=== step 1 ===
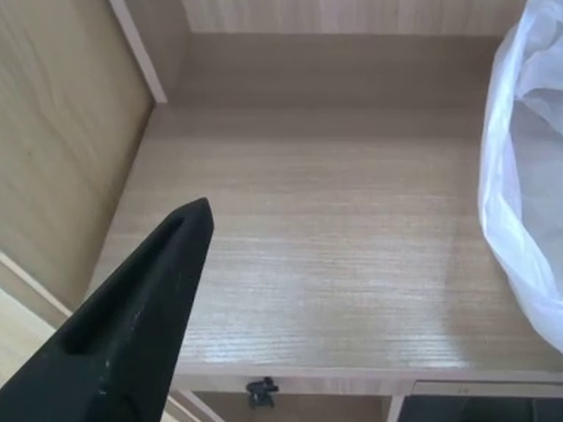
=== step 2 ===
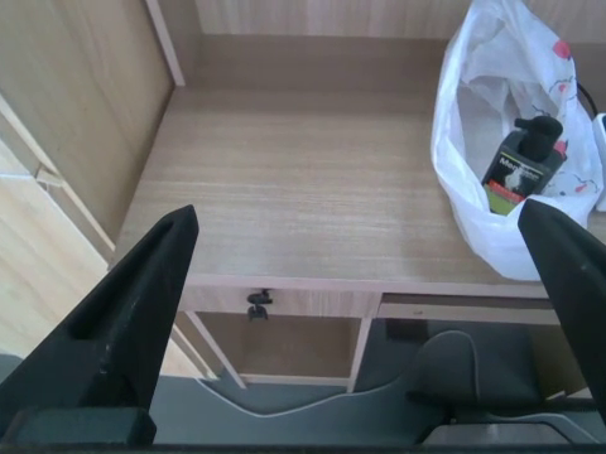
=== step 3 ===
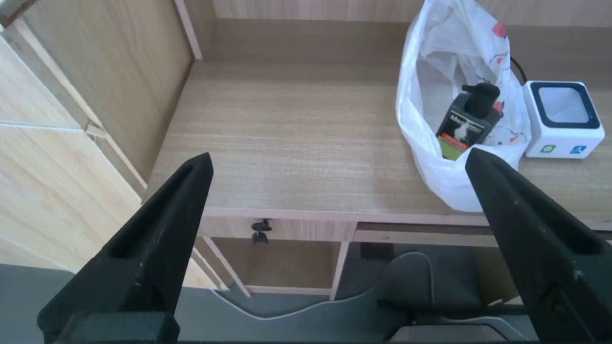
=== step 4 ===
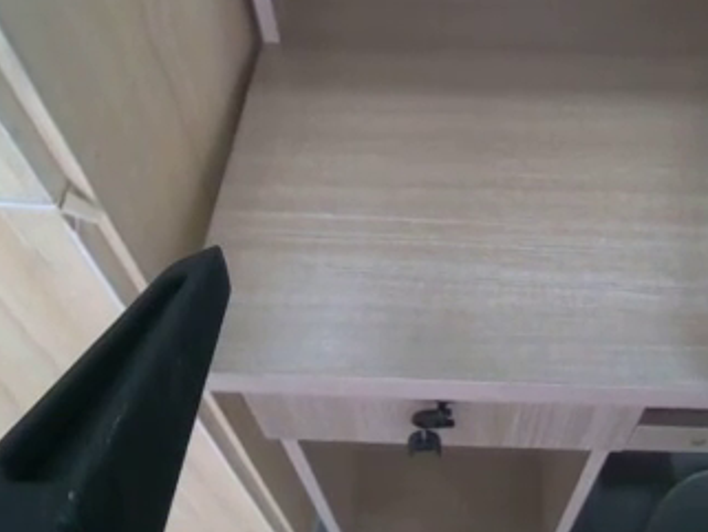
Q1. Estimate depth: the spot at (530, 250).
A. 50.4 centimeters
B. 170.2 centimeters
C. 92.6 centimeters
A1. A.

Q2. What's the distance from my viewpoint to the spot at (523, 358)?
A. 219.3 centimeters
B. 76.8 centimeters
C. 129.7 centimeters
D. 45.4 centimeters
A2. D.

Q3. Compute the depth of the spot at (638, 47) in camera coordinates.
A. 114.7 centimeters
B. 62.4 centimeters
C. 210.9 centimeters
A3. B.

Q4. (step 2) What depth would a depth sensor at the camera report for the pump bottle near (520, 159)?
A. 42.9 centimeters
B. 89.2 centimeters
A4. A.

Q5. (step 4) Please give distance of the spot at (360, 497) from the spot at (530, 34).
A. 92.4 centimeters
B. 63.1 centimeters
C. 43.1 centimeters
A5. B.

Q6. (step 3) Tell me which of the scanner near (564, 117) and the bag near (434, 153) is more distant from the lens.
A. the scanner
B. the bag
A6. A.

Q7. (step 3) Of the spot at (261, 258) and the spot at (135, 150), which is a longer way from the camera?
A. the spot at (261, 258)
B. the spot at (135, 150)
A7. A.

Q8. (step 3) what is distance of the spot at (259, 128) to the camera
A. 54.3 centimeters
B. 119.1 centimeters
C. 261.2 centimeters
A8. A.

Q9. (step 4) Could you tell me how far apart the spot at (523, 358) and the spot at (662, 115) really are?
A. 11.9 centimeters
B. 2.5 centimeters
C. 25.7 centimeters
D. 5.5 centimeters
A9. C.

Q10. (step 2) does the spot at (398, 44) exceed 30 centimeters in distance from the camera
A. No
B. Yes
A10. B.

